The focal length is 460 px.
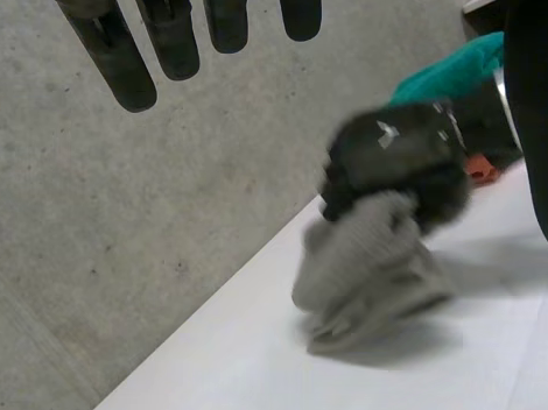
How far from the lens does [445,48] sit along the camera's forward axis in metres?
1.49

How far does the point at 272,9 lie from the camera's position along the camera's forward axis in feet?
3.22

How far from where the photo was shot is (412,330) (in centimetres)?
42.6

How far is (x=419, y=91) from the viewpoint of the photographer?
1.971 feet

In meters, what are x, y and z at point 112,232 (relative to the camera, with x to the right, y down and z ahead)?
(-0.239, 0.041, 0.706)

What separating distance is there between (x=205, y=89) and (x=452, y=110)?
562 mm

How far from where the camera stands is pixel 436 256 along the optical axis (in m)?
0.52

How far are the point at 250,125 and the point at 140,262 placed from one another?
1.116 ft

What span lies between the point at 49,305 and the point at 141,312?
130 millimetres

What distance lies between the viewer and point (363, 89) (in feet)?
3.79

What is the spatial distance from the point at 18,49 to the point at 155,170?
0.812ft

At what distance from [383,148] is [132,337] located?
51.2 centimetres

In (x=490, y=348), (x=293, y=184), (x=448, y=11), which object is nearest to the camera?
(x=490, y=348)

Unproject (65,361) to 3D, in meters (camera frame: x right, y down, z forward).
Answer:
(-0.280, 0.212, 0.641)

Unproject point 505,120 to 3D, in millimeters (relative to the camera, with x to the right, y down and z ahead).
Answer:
(181, -66, 343)

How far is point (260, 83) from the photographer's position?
3.062ft

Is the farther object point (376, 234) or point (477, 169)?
point (477, 169)

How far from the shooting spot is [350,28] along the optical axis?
45.46 inches

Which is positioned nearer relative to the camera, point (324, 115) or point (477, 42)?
point (477, 42)

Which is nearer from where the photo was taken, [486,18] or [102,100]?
[102,100]

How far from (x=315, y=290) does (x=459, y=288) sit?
0.16 metres

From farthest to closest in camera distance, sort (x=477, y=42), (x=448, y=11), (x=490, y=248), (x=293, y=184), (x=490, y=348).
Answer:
(x=448, y=11) > (x=293, y=184) > (x=477, y=42) > (x=490, y=248) > (x=490, y=348)

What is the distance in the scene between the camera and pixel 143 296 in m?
0.72
